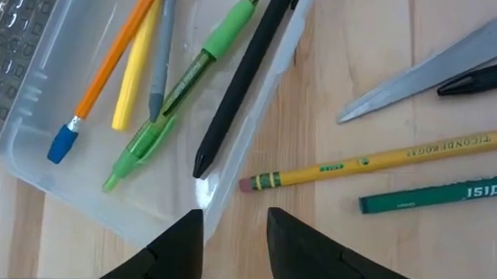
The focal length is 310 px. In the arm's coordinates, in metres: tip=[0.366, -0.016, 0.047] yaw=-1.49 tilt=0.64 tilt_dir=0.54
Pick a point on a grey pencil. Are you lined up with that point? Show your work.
Grey pencil: pixel (160, 57)
Where the gripper would land, going straight down: (263, 228)
Gap right in the image ≈ -0.050 m
Gap up in the image ≈ 0.096 m
Image right, in the arm's axes = (cos(yaw), sin(yaw)) = (cos(-1.49), sin(-1.49)) = (0.081, -0.997)
Image up, in the arm's axes = (-sin(yaw), cos(yaw)) = (0.997, 0.081)
Move = gap right × image right + gap up × image up = -0.050 × (0.081, -0.997) + 0.096 × (0.997, 0.081) = (0.092, 0.058) m
Goal = tip + move = (0.366, -0.016) + (0.092, 0.058) = (0.458, 0.042) m
Distance to move = √(0.092² + 0.058²) = 0.109 m
Lined up (within 0.02 m)? 0.109 ≥ 0.02, so no
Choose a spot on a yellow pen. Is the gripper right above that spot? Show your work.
Yellow pen: pixel (135, 72)
Where the gripper would land, going straight down: (263, 228)
Gap right in the image ≈ -0.068 m
Gap up in the image ≈ 0.092 m
Image right, in the arm's axes = (cos(yaw), sin(yaw)) = (cos(-1.49), sin(-1.49)) = (0.081, -0.997)
Image up, in the arm's axes = (-sin(yaw), cos(yaw)) = (0.997, 0.081)
Move = gap right × image right + gap up × image up = -0.068 × (0.081, -0.997) + 0.092 × (0.997, 0.081) = (0.086, 0.075) m
Goal = tip + move = (0.366, -0.016) + (0.086, 0.075) = (0.452, 0.059) m
Distance to move = √(0.086² + 0.075²) = 0.114 m
Lined up (within 0.02 m)? 0.114 ≥ 0.02, so no
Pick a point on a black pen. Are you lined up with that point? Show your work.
Black pen: pixel (245, 76)
Where the gripper would land, going straight down: (263, 228)
Gap right in the image ≈ -0.004 m
Gap up in the image ≈ 0.079 m
Image right, in the arm's axes = (cos(yaw), sin(yaw)) = (cos(-1.49), sin(-1.49)) = (0.081, -0.997)
Image up, in the arm's axes = (-sin(yaw), cos(yaw)) = (0.997, 0.081)
Move = gap right × image right + gap up × image up = -0.004 × (0.081, -0.997) + 0.079 × (0.997, 0.081) = (0.078, 0.010) m
Goal = tip + move = (0.366, -0.016) + (0.078, 0.010) = (0.444, -0.006) m
Distance to move = √(0.078² + 0.010²) = 0.079 m
Lined up (within 0.02 m)? 0.079 ≥ 0.02, so no
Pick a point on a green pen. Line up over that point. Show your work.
Green pen: pixel (177, 95)
Where the gripper would land, going straight down: (263, 228)
Gap right in the image ≈ -0.041 m
Gap up in the image ≈ 0.073 m
Image right, in the arm's axes = (cos(yaw), sin(yaw)) = (cos(-1.49), sin(-1.49)) = (0.081, -0.997)
Image up, in the arm's axes = (-sin(yaw), cos(yaw)) = (0.997, 0.081)
Move = gap right × image right + gap up × image up = -0.041 × (0.081, -0.997) + 0.073 × (0.997, 0.081) = (0.069, 0.047) m
Goal = tip + move = (0.366, -0.016) + (0.069, 0.047) = (0.435, 0.031) m
Distance to move = √(0.069² + 0.047²) = 0.083 m
Lined up to begin with (within 0.02 m)? 0.083 ≥ 0.02, so no
